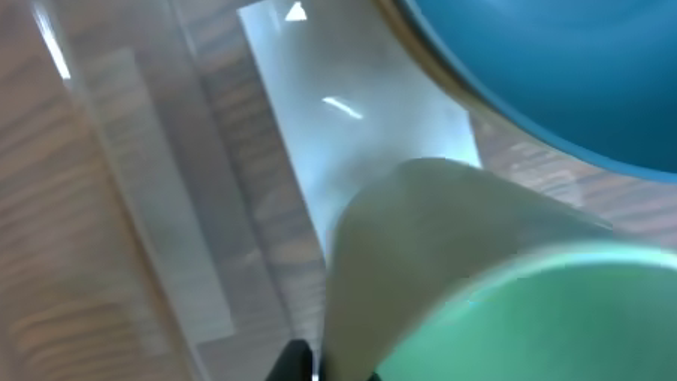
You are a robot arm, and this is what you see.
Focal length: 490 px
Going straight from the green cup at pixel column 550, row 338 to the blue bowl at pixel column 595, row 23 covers 119 mm.
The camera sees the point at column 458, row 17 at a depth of 169 mm.
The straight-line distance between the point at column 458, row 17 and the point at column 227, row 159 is 100 mm.
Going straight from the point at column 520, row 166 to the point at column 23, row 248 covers 207 mm.
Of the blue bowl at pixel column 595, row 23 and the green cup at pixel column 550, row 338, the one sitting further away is the blue bowl.
